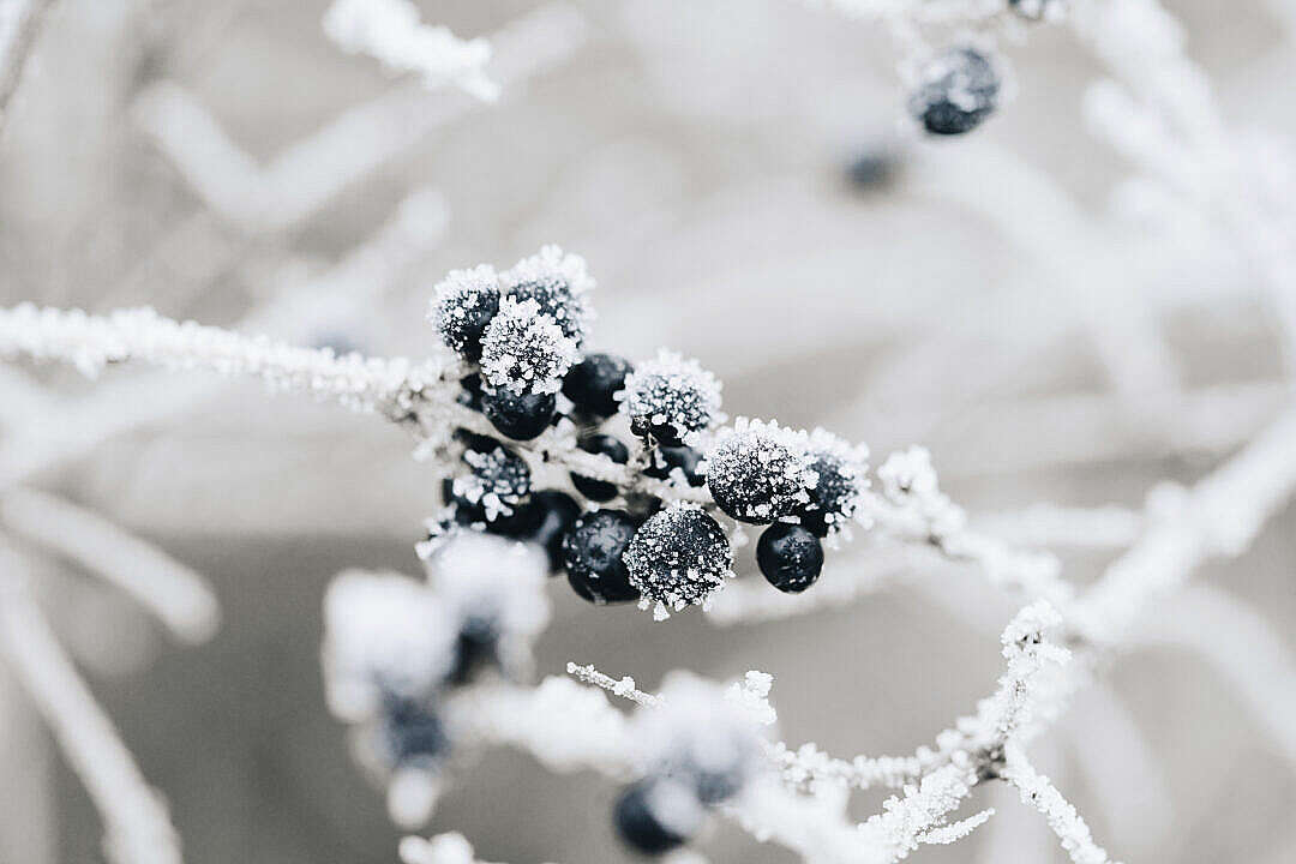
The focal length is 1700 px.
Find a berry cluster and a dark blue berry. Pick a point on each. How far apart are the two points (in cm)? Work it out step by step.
Berry cluster: pixel (636, 463), depth ≈ 12.0 cm
Dark blue berry: pixel (600, 557), depth ≈ 11.8 cm
Difference across the image ≈ 0.7 cm
Depth difference = 12.0 - 11.8 = 0.2 cm
Distance = √(difference across the image² + depth difference²) = √(0.7² + 0.2²) = 0.7 cm
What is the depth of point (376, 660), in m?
0.093
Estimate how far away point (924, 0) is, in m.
0.143
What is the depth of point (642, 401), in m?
0.116
